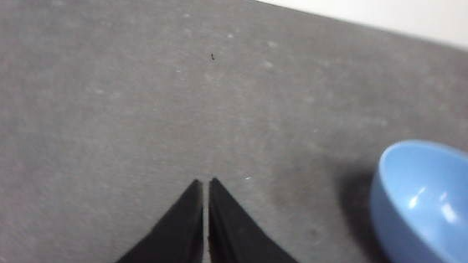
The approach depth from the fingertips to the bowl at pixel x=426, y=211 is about 15 centimetres.
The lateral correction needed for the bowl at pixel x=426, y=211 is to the right.
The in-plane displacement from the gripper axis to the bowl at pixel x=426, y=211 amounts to 17 centimetres to the right and 12 centimetres down.
